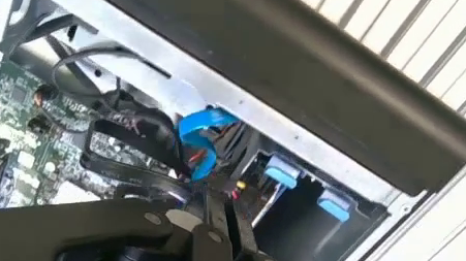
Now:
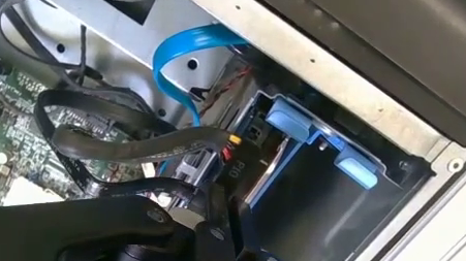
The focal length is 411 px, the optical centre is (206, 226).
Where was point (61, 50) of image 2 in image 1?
[98, 74]
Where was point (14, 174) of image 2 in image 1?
[61, 179]
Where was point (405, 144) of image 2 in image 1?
[367, 194]
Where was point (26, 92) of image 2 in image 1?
[69, 112]
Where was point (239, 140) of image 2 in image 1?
[244, 185]
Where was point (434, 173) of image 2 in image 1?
[390, 214]
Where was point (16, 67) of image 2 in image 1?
[61, 90]
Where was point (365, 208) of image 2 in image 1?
[345, 229]
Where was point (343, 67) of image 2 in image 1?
[319, 142]
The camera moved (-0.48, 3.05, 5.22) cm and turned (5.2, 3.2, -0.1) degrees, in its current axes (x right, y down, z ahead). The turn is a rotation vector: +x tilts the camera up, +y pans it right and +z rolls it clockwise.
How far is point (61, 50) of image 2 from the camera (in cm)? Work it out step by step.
Match in image 1: (98, 74)
Lens distortion: small
Without the rotation = (98, 74) rotated by (-5.2, -3.2, 0.1) degrees = (77, 113)
Disparity in y = 113 - 50 = 63 px
Pixels from centre = 113 - 226 = -113 px
Depth = (focal length × move down - pixels from centre × move ahead) / disparity = (411 × 3.05 - (-113) × 5.22) / 63 = (1253.55 - (-589.86)) / 63 = 1843.41 / 63 = 29.3 cm
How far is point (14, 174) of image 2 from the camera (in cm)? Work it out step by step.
Match in image 1: (61, 179)
Lens distortion: small
Without the rotation = (61, 179) rotated by (-5.2, -3.2, 0.1) degrees = (36, 216)
Disparity in y = 216 - 174 = 42 px
Pixels from centre = 216 - 226 = -10 px
Depth = (focal length × move down - pixels from centre × move ahead) / disparity = (411 × 3.05 - (-10) × 5.22) / 42 = (1253.55 - (-52.2)) / 42 = 1305.75 / 42 = 31.1 cm
